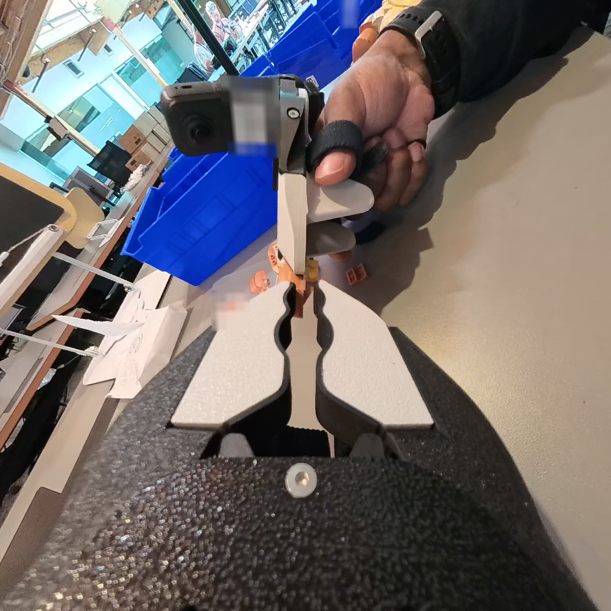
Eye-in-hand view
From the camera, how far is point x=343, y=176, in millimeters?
About 153 mm.
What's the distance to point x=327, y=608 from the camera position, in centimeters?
3.6 cm from the camera.
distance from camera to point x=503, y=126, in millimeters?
I'd say 216 mm.
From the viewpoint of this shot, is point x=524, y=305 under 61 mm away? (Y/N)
N.
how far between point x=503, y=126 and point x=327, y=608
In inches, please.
About 12.2 in apart.
